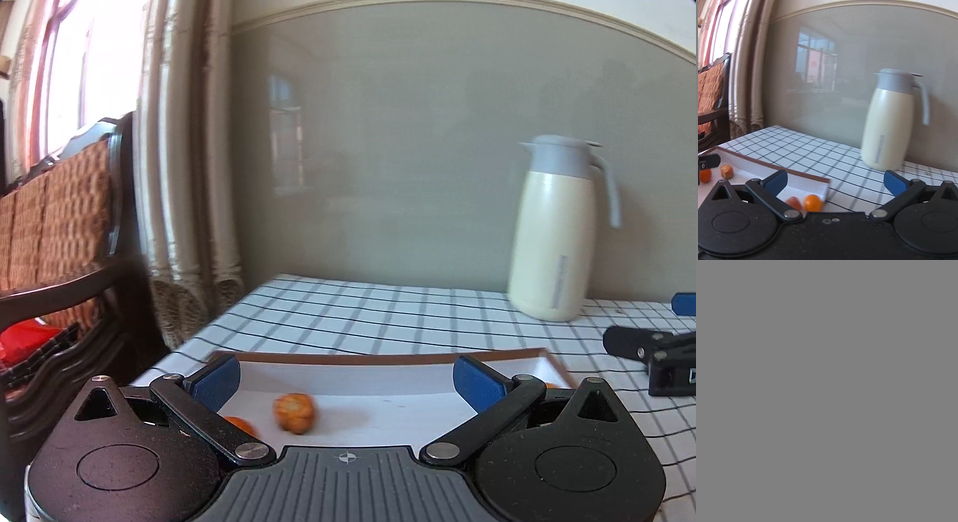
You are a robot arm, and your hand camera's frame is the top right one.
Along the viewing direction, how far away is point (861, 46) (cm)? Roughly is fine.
46 centimetres.
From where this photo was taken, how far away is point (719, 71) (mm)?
Its depth is about 702 millimetres.
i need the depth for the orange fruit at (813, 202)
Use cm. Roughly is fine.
Its depth is about 23 centimetres.
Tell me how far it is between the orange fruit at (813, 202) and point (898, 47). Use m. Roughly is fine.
About 0.50 metres.
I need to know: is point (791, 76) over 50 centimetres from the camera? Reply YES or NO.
YES
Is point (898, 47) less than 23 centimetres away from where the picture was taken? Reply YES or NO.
NO
